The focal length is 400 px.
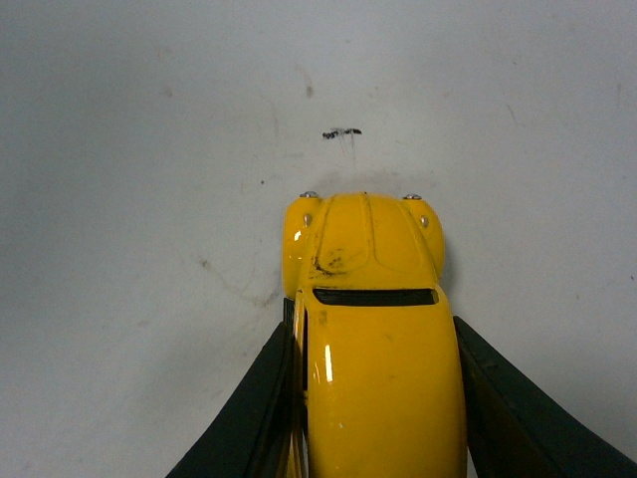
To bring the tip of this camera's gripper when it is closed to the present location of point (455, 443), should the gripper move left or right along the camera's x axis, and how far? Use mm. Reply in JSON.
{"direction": "right", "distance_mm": 19}

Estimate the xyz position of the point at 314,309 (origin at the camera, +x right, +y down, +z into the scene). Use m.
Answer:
(-0.001, 0.014, 0.088)

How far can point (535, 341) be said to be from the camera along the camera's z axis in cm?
13.1

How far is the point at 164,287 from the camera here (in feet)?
0.410

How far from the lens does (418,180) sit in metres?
0.149

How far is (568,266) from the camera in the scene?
142mm

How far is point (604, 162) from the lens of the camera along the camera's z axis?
0.162 m

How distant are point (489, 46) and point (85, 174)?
17.8 cm

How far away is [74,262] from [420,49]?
0.161m

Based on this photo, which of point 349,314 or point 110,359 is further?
point 110,359

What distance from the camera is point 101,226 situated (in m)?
0.131

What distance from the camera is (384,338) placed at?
0.273ft

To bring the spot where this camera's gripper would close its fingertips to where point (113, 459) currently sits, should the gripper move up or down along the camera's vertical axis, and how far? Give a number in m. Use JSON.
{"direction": "down", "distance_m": 0.036}

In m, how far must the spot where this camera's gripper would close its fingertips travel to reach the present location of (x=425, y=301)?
0.021

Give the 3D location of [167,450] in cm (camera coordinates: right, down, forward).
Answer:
(-4.2, 5.7, 10.8)

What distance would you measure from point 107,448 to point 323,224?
3.36 inches

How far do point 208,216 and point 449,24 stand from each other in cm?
14.3

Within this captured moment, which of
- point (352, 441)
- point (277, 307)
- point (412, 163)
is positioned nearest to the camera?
point (352, 441)

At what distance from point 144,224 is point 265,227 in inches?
1.58

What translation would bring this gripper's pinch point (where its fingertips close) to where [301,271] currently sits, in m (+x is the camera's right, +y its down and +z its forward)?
(-0.012, -0.016, 0.001)

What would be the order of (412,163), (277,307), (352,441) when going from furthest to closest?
(412,163) → (277,307) → (352,441)

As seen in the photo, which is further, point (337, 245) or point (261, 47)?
point (261, 47)

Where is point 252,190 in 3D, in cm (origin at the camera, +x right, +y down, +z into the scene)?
(-2.4, -1.9, 14.0)

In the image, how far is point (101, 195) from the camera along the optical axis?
0.443 feet

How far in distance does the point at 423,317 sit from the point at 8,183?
0.469 ft

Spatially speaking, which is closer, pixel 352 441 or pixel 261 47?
pixel 352 441

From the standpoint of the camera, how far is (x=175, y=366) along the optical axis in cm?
11.7
